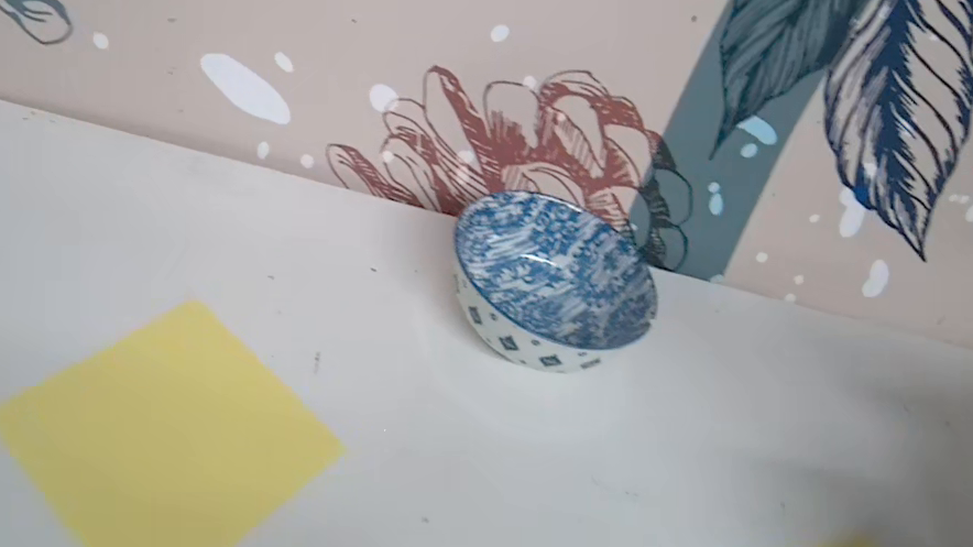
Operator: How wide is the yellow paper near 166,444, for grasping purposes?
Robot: About 0.116 meters.
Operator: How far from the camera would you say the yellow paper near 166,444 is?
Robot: About 0.346 meters.
